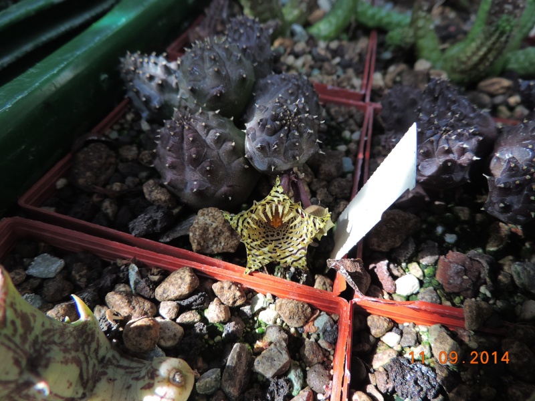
Q1. Would you mind estimating how wide the succulent plant located at <449, 136> is? Answer in cm. Digits only.
A1. 2.0

